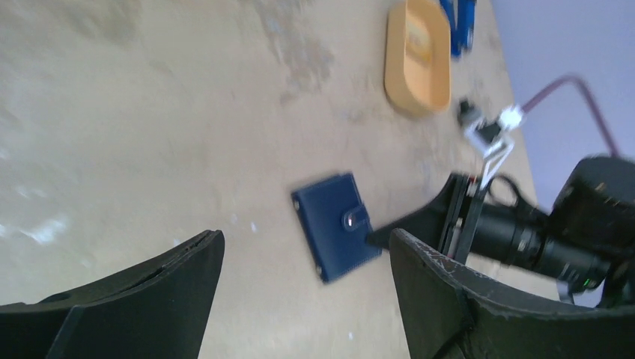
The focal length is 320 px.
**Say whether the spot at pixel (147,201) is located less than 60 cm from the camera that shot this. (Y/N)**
Y

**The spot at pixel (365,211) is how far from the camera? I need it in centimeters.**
Roughly 37.3 cm

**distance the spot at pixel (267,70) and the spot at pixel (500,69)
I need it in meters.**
Roughly 0.560 m

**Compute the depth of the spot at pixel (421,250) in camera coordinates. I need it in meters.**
Roughly 0.113 m

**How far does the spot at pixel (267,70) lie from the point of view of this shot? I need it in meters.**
Roughly 0.359 m

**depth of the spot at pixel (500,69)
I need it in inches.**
Roughly 26.9 in

